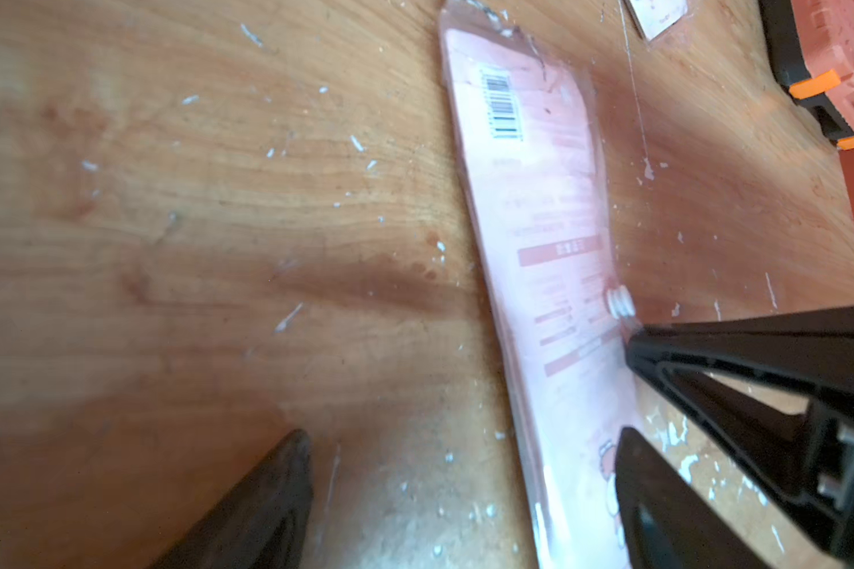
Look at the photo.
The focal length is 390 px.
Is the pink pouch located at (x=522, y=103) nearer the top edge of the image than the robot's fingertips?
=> yes
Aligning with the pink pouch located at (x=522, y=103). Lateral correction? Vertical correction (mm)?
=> right by 28 and up by 58
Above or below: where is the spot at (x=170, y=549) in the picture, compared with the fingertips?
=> below
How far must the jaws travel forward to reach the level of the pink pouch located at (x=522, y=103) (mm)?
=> 109
